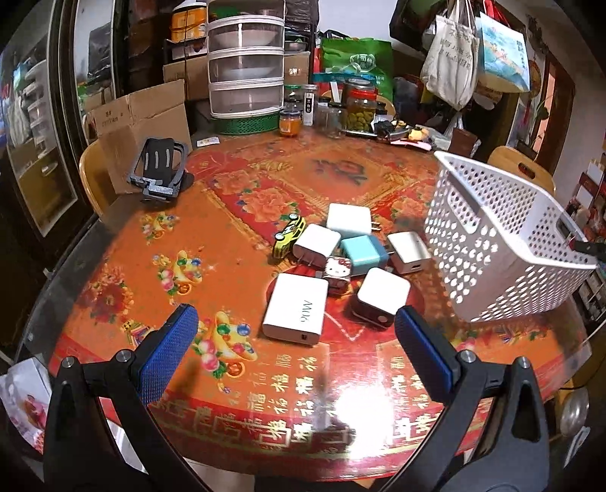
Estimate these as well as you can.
the yellow toy car at pixel (289, 240) depth estimate:
26.3 centimetres
greater camera distance (the black phone stand at pixel (161, 168), the teal cube at pixel (364, 256)):
The black phone stand
the white-and-dark cube at pixel (383, 296) range from camera:
20.3 centimetres
the cardboard box at pixel (140, 121) camera distance:
31.4 centimetres
how much farther the Hello Kitty block at pixel (337, 270) is than the white perforated basket at pixel (489, 242):
7.6 centimetres
point (262, 116) depth estimate:
63.2 centimetres
